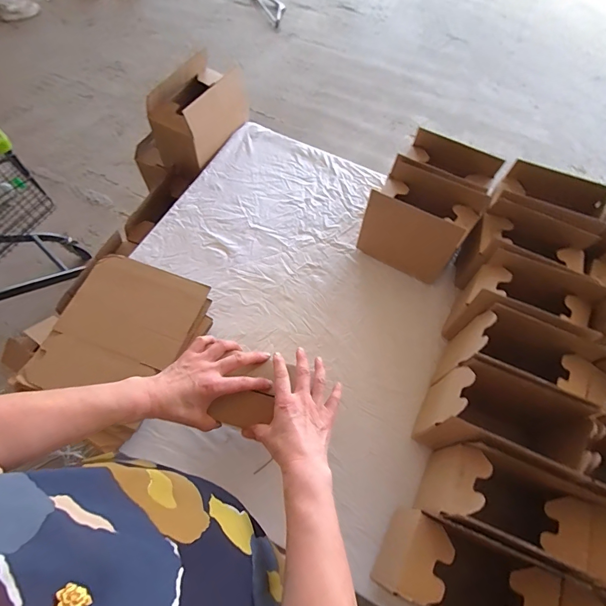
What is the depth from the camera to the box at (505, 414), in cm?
59.4
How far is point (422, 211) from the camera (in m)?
0.704
